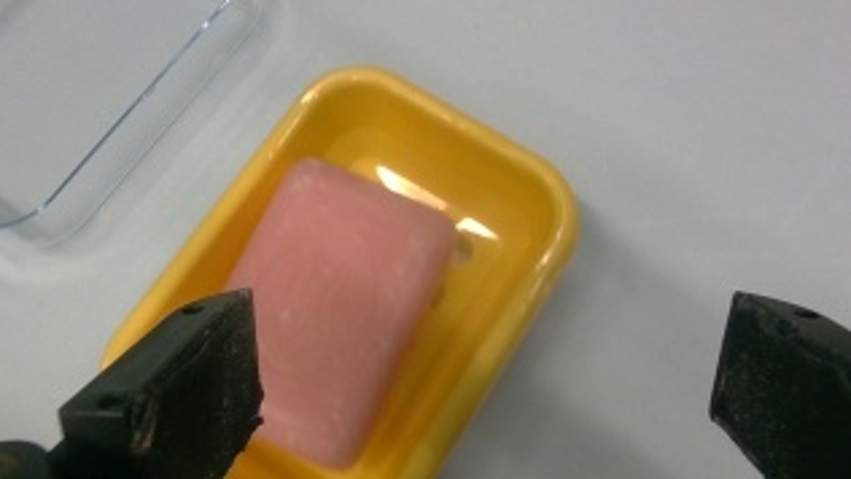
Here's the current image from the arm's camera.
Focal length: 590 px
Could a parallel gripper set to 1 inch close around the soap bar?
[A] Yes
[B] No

[B]

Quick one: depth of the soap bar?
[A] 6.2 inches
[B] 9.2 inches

[A]

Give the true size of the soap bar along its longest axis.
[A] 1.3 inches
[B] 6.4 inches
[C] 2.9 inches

[C]

